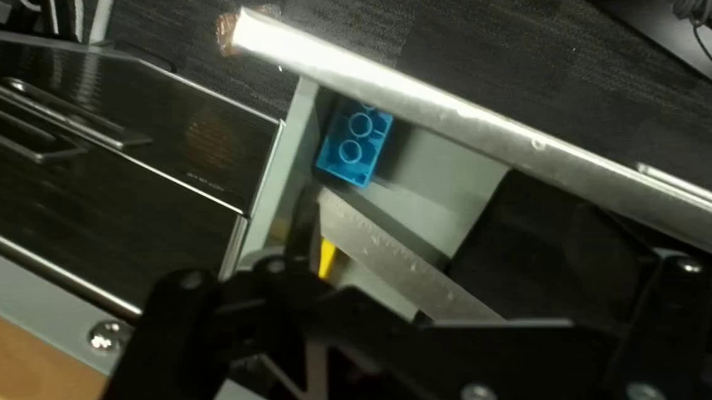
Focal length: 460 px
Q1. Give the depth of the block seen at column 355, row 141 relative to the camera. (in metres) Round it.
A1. Close to 0.25 metres.

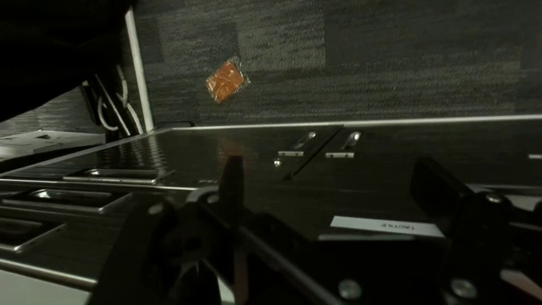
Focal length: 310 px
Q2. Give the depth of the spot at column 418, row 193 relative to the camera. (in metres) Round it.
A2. Close to 0.15 metres.

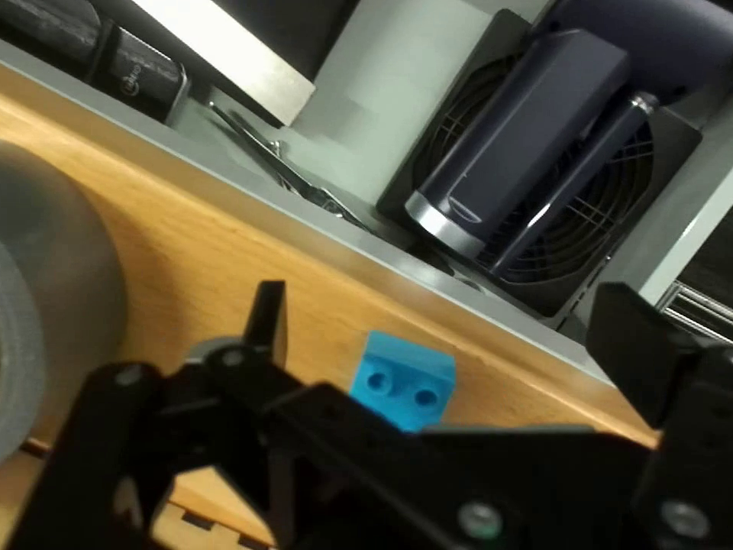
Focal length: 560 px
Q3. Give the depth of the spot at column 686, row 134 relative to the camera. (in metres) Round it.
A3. Close to 0.31 metres.

